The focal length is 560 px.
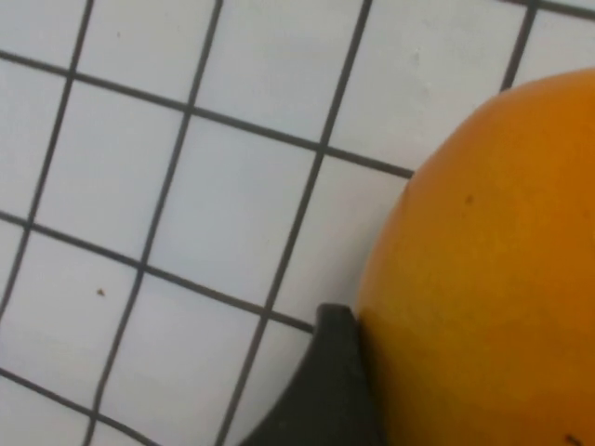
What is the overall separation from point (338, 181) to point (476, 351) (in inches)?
3.43

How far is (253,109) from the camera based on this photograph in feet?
0.528

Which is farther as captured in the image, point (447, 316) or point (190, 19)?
point (190, 19)

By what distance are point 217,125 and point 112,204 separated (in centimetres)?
4.3

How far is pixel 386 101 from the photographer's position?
0.150 meters

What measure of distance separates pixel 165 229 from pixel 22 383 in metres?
0.074

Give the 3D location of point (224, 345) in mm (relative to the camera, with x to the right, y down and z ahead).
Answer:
(-21, 35, 170)

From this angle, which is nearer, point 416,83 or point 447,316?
point 447,316

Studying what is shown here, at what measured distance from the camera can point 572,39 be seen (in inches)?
5.34

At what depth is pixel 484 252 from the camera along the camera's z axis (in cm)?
7.7

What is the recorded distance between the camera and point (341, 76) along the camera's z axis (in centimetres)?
15.4

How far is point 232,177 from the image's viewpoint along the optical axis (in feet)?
0.545

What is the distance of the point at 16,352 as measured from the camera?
0.624ft

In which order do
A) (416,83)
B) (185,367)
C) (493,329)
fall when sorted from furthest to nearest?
(185,367)
(416,83)
(493,329)

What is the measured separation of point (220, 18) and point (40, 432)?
146 mm

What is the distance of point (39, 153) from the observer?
18.4cm

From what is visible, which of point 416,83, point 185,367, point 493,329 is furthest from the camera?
point 185,367

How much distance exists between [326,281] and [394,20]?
7.2cm

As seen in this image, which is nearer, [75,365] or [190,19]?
[190,19]

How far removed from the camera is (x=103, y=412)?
182mm

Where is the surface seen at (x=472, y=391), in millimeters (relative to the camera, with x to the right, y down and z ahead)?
(24, 22, 76)

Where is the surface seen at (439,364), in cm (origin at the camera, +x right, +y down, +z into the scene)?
(2.1, 1.9, 8.1)

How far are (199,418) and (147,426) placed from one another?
0.060ft
